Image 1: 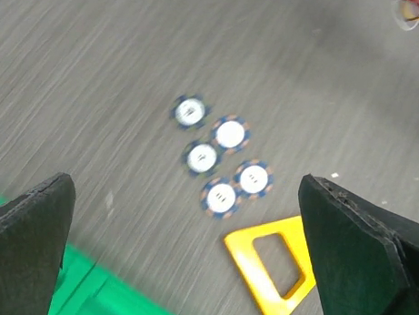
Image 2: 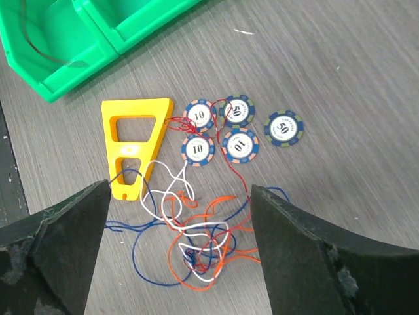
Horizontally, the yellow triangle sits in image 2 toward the left.
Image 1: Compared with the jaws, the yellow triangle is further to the right in the image.
